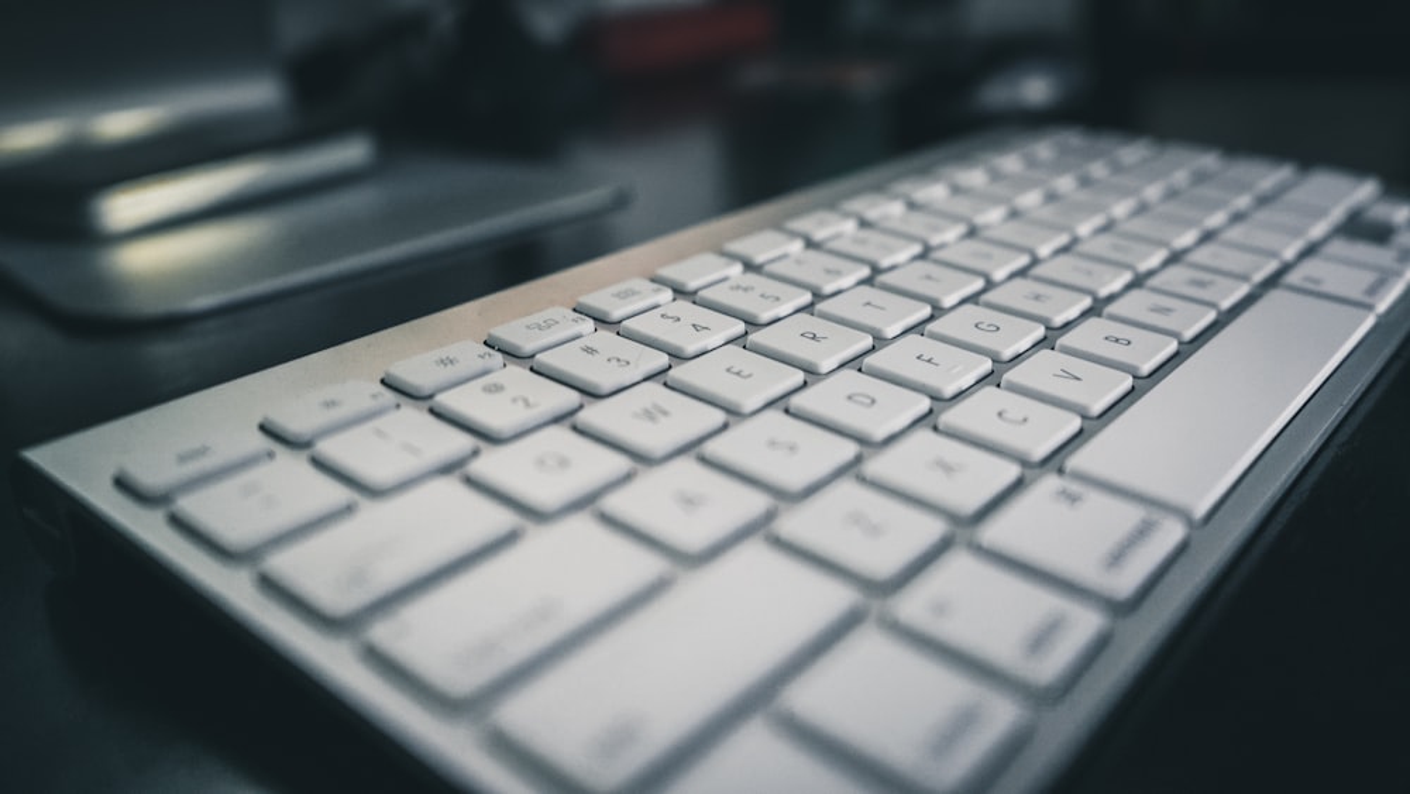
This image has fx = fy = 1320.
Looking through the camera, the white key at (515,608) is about 5 inches away.
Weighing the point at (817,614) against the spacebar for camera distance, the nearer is the point at (817,614).
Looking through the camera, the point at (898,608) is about 5 inches away.
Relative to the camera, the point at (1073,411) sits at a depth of 6 inches.
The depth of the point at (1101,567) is 5 inches.
